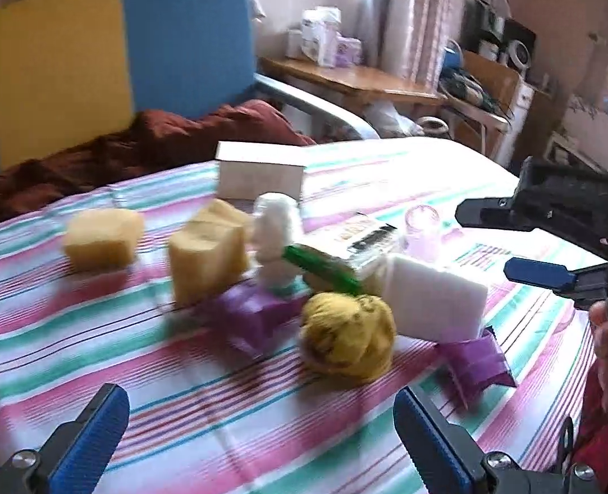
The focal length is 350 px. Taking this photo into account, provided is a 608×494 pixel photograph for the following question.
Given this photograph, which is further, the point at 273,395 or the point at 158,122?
the point at 158,122

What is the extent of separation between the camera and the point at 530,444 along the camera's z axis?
19.2 centimetres

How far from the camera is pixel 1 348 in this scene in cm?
18.3

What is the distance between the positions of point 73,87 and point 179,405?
83.7 centimetres

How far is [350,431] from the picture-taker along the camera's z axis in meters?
0.193

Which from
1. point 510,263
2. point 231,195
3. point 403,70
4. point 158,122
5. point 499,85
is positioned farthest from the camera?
point 499,85

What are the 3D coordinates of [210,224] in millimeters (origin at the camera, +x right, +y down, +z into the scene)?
(-69, -17, 249)

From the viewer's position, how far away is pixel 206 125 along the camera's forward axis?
55.0 cm

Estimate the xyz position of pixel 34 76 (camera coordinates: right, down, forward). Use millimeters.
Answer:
(-626, -450, 572)

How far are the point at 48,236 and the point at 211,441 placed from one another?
0.917ft

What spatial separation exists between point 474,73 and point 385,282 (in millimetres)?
2193

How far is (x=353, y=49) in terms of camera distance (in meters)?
1.288

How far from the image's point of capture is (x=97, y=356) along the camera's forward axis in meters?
0.201

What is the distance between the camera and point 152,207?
35.2 cm

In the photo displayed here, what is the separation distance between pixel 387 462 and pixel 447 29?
186.9cm

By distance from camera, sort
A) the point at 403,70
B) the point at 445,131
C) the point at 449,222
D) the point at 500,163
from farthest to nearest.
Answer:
the point at 500,163 → the point at 403,70 → the point at 445,131 → the point at 449,222

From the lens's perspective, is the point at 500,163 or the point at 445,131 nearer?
the point at 445,131

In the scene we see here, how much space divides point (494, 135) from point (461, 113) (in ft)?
1.452

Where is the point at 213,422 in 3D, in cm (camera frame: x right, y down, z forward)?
(-5.3, 10.5, 18.3)

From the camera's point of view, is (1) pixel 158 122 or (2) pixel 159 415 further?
(1) pixel 158 122

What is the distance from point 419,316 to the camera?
242mm

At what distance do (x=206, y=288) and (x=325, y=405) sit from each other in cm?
11.9

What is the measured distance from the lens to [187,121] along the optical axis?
0.695 m
